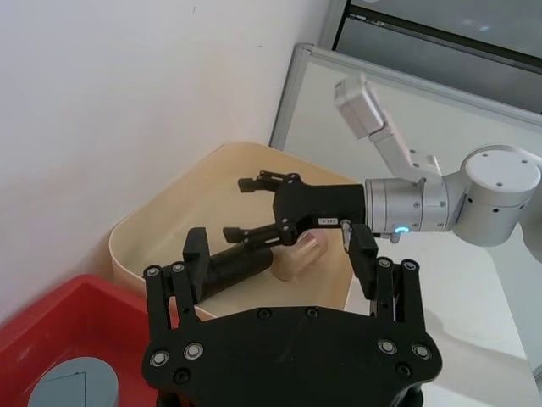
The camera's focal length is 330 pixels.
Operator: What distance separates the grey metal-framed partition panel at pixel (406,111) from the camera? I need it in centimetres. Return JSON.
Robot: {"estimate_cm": 73.7}
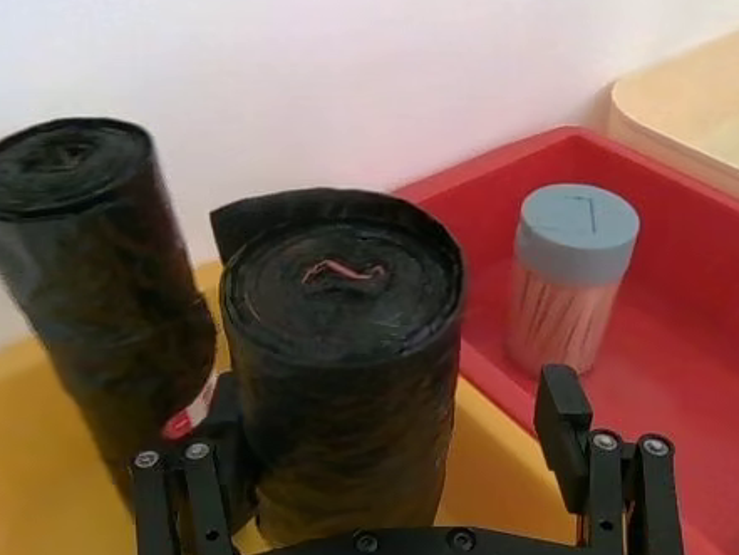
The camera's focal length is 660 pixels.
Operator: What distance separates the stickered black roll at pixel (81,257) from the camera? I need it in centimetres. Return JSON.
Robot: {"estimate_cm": 15.3}
